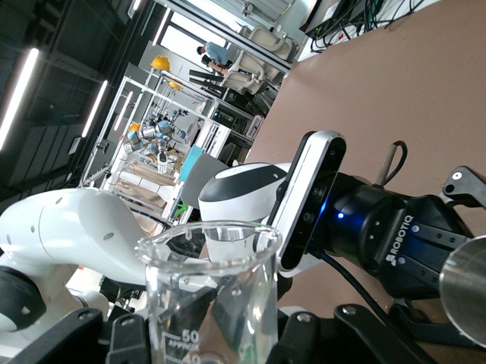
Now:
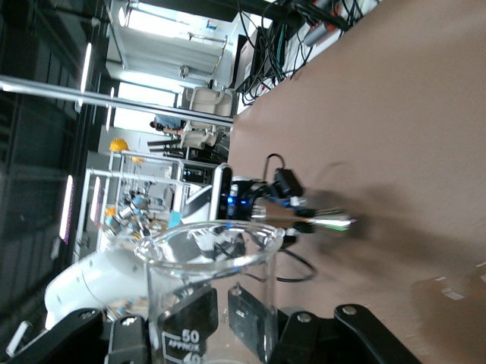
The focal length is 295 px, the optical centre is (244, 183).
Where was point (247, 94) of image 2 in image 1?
[320, 40]
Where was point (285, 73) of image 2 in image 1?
[377, 22]
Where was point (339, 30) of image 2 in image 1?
out of view
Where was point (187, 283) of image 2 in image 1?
moved
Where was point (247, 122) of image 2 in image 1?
[307, 72]
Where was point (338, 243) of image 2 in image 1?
hidden
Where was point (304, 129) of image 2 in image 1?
[381, 88]
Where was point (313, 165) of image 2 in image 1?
[380, 130]
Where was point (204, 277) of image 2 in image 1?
moved
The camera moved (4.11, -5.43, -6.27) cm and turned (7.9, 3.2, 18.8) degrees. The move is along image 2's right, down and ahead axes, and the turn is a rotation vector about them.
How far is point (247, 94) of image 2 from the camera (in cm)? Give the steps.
Match in image 1: (320, 40)
Lens distortion: small
Corrected for the turn = (320, 40) rotated by (-7.9, -3.2, -18.8) degrees = (259, 75)
Shift in y = 75 - 94 = -19 px
Pixels from centre = 75 - 183 = -108 px
Depth = (focal length * move down - pixels from centre * move ahead) / shift = (295 * (-5.43) - (-108) * (-6.27)) / (-19) = (-1601.85 - 677.16) / (-19) = -2279.01 / (-19) = 119.9 cm
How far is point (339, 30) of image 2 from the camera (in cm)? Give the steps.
Match in image 1: out of view, so can't triangulate
Depth by eye ~ 60.1 cm
